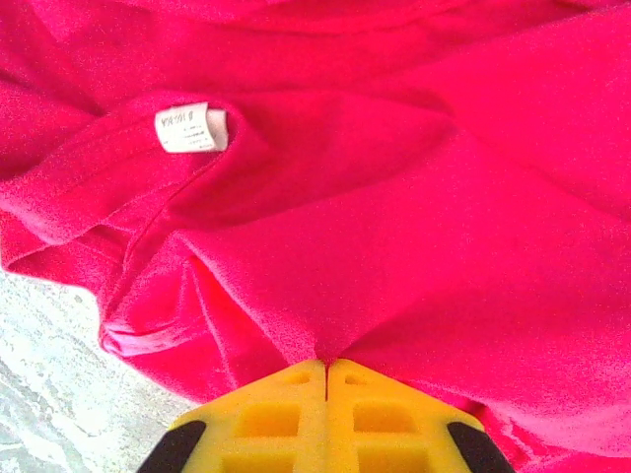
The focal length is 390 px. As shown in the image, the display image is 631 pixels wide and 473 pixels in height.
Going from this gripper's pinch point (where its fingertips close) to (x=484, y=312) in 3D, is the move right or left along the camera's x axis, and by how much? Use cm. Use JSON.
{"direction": "right", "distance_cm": 6.2}

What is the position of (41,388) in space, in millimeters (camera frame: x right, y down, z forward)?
(-139, 76, 191)

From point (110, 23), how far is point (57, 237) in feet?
0.297

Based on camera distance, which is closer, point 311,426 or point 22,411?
point 311,426

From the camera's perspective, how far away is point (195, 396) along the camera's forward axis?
6.63 inches

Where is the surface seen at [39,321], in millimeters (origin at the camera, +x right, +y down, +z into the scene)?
(-136, 41, 185)

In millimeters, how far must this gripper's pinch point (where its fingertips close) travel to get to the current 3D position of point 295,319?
37

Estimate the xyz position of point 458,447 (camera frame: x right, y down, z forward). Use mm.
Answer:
(20, 30, 55)

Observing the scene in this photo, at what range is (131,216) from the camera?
165mm

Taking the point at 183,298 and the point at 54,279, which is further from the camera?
the point at 54,279

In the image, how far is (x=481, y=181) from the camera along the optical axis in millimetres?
160

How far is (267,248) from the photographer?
13.9 cm

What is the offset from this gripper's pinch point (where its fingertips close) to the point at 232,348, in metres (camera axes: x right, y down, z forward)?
(-0.035, 0.007, 0.053)

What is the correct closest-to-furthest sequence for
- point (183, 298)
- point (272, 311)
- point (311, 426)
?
point (311, 426)
point (272, 311)
point (183, 298)

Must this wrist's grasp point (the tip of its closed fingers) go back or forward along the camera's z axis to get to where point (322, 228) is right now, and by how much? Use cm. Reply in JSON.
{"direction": "forward", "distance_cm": 5.1}

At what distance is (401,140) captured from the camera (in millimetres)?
162

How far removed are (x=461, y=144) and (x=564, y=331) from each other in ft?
0.276

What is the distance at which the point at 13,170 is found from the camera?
15.5 centimetres

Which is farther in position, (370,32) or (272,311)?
(370,32)

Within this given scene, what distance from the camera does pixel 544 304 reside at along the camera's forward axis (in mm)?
153

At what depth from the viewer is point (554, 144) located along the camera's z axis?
0.561 feet

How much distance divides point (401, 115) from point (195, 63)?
8.9 cm

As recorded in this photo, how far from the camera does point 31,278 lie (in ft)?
0.594

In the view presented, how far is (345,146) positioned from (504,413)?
0.127m

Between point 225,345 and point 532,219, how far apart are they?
0.448 ft

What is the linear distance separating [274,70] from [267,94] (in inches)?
0.45

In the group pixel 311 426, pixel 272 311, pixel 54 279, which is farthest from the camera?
pixel 54 279
